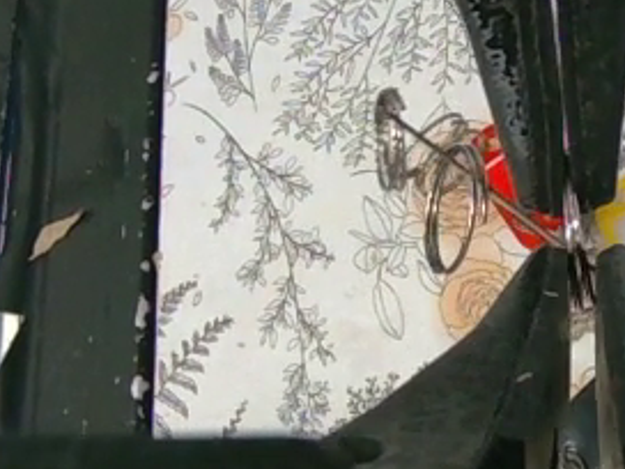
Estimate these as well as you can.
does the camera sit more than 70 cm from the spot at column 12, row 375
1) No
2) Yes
1)
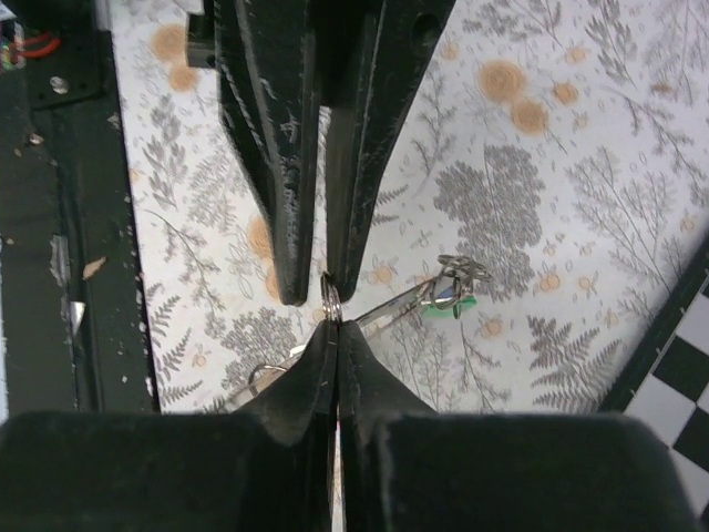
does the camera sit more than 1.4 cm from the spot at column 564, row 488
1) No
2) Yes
2)
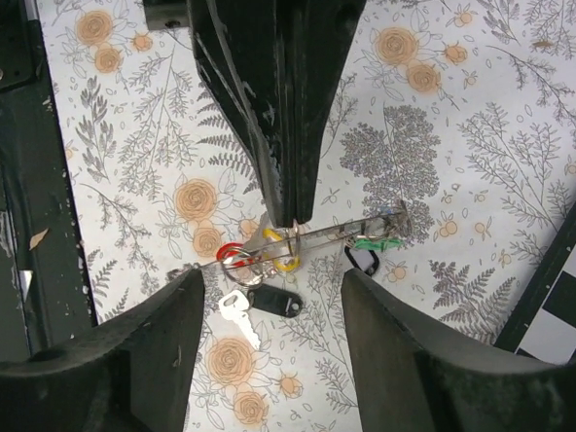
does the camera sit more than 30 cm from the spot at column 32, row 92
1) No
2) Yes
2)
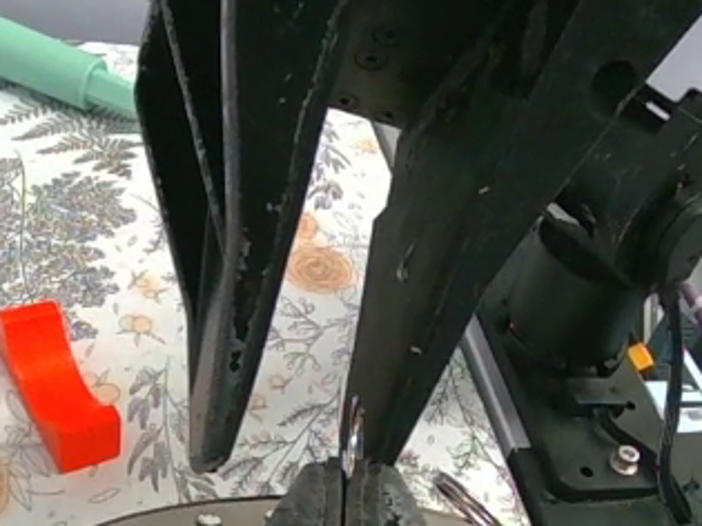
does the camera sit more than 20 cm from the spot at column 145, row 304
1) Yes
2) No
1)
